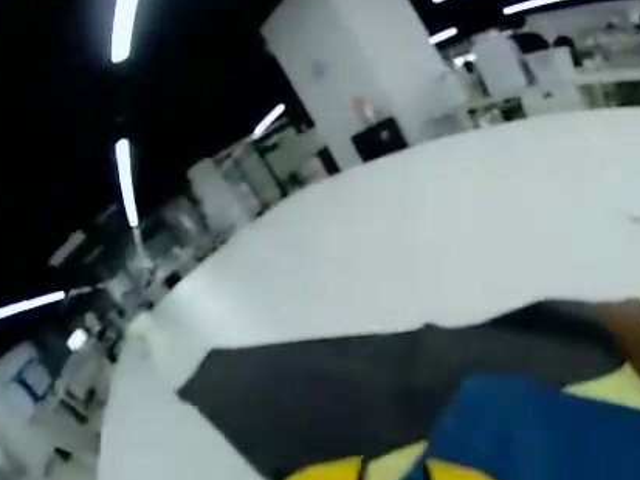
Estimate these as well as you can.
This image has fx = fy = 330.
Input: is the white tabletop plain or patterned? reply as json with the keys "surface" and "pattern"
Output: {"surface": "white tabletop", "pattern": "plain"}
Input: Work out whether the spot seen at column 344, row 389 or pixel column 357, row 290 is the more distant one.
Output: That would be pixel column 357, row 290.
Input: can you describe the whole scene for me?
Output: a white table with a curved-looking edge fills much of the view, with dark grey, blue and pale yellow material near the bottom and bright yellow gripper tips at the edge. behind it is a blurry, cluttered indoor workspace with a big white pillar and a dark ceiling with long strip lights. the whole view is tilted.
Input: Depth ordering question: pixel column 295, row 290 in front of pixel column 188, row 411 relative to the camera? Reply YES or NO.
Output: NO
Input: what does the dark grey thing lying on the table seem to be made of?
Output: it looks like it's made of fabric.
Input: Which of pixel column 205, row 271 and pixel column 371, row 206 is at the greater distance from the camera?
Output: Pixel column 205, row 271 lies farther out.
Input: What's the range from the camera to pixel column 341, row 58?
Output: About 248.9 centimetres.
